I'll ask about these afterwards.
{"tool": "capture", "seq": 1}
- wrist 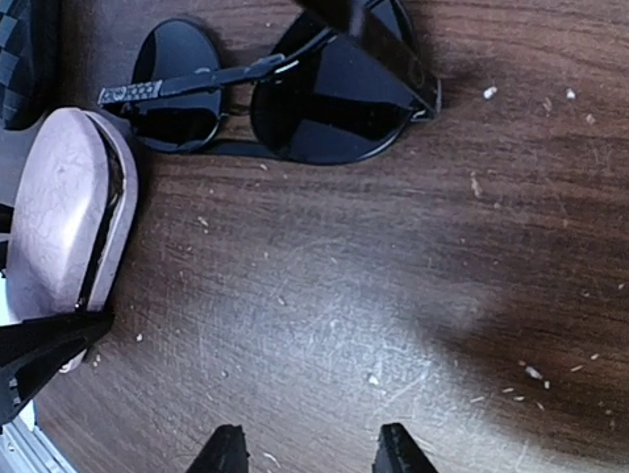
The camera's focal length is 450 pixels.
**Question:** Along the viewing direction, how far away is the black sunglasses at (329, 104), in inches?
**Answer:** 5.0

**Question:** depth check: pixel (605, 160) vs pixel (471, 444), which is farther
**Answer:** pixel (471, 444)

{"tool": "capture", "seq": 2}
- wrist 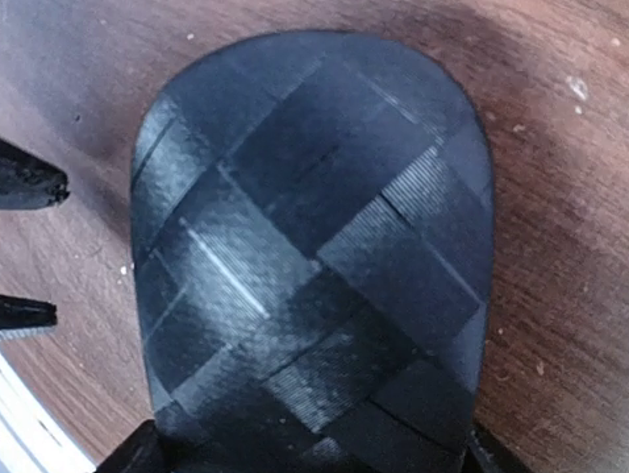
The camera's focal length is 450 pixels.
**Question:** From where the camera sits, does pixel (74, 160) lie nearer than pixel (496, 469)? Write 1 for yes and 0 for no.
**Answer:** 0

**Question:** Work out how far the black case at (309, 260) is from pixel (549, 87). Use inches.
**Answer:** 2.2

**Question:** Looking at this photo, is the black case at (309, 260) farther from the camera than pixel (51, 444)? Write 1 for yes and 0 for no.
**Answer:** 0

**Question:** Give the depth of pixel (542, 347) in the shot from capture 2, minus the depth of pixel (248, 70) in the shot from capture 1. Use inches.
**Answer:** -1.8

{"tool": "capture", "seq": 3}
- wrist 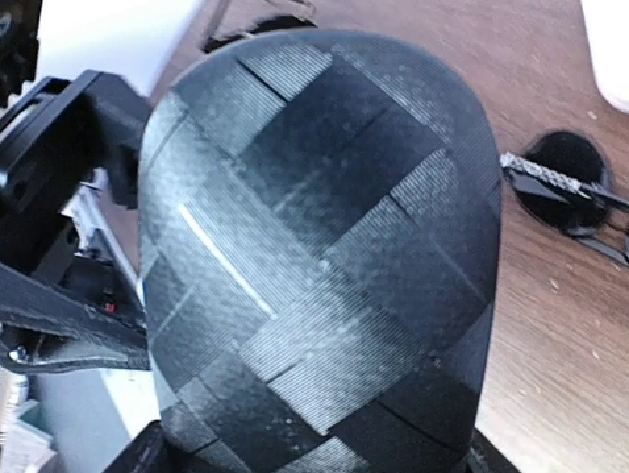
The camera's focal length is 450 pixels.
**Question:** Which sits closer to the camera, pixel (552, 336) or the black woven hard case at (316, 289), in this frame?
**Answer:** black woven hard case at (316, 289)

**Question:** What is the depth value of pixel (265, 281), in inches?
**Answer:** 2.4

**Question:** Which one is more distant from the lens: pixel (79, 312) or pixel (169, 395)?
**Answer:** pixel (79, 312)

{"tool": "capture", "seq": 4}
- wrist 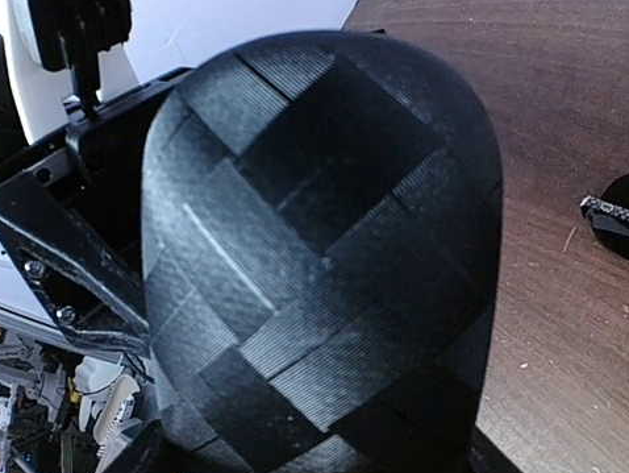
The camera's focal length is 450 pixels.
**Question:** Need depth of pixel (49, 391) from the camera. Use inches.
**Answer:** 45.3

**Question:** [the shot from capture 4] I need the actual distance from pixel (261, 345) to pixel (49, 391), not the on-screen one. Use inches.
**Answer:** 56.3

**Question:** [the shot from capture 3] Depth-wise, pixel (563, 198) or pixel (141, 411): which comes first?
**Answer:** pixel (563, 198)

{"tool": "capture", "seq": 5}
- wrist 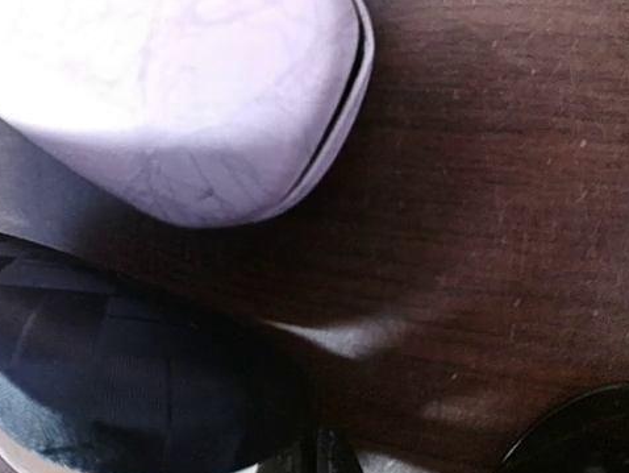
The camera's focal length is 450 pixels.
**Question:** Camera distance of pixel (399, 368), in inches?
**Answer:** 3.7

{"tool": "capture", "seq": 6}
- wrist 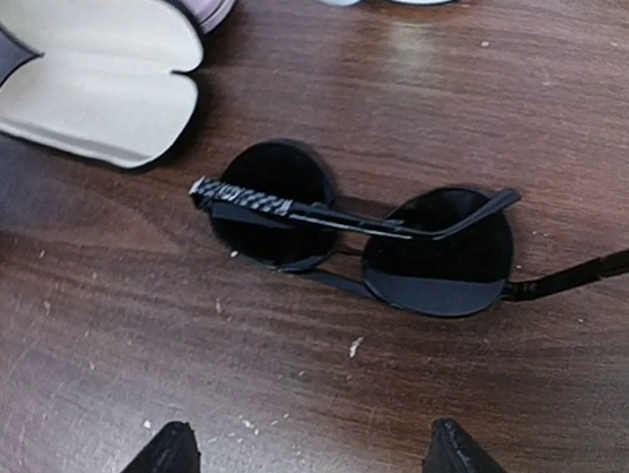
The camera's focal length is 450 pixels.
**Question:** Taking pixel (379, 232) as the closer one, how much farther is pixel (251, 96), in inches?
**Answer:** 1.9

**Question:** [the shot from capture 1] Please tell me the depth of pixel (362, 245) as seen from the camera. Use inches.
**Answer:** 5.2

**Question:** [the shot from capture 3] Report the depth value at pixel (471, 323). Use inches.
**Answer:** 2.5

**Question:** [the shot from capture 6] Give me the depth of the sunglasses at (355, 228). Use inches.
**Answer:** 6.8

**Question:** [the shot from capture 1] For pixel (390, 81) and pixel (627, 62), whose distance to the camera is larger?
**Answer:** pixel (390, 81)

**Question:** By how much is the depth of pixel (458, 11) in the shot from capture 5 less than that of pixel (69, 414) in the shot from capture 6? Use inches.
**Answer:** 4.4

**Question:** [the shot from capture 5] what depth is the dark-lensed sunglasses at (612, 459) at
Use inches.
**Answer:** 2.7

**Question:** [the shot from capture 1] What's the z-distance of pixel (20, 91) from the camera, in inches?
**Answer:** 8.2

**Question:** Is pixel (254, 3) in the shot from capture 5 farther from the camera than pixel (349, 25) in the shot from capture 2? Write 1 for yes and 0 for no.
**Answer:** 0

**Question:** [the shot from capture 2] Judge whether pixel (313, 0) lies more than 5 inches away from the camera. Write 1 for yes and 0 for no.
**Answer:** 0

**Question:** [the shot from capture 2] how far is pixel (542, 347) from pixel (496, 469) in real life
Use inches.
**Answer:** 1.1

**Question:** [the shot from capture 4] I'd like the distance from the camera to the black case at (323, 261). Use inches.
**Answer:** 2.5

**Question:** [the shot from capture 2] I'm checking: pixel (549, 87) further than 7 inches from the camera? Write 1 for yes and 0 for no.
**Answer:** 0

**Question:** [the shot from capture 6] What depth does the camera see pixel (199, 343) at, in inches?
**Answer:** 7.5

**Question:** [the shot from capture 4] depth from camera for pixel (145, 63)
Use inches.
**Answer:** 23.3

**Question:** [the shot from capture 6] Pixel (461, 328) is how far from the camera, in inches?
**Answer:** 6.8

